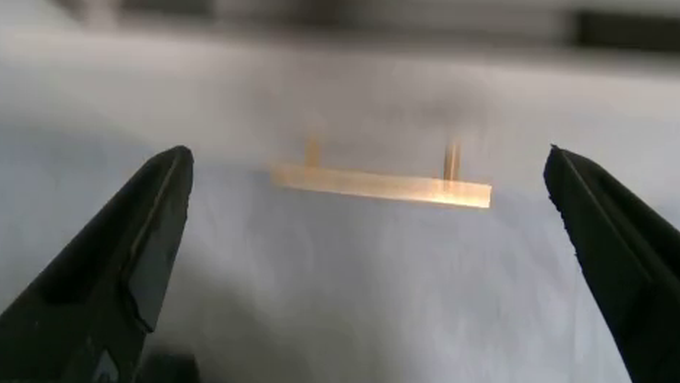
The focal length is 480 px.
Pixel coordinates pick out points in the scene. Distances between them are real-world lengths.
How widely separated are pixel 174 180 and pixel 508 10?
161mm

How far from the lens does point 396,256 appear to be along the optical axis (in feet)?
2.29

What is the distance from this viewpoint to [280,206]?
2.359 feet

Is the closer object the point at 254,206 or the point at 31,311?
the point at 31,311

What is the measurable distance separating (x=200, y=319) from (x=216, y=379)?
0.299 ft

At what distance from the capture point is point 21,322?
0.07 metres

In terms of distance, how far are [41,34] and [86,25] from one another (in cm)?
4.2

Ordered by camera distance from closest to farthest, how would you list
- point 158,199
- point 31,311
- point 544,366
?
point 31,311 < point 158,199 < point 544,366

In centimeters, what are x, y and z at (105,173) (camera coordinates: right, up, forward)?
(-37.8, 3.0, 75.7)

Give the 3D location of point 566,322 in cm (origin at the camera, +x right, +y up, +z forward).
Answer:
(31.8, -18.4, 67.1)

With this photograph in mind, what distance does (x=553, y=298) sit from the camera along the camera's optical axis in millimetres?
676

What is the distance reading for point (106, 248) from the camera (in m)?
0.09

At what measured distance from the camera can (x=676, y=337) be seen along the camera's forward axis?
0.261ft

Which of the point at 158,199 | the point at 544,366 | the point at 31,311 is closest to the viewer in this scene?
the point at 31,311

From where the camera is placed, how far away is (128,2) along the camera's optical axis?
23.1 cm

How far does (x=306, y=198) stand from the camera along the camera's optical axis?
0.71m

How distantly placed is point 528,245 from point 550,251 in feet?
0.10

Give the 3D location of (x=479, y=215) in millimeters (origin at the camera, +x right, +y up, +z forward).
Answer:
(200, -34, 683)

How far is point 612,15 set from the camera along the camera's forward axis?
19.4 centimetres

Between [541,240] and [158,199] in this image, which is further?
[541,240]

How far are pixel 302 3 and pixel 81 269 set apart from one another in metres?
0.17

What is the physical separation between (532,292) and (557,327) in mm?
57

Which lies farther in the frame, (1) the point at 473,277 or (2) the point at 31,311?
(1) the point at 473,277
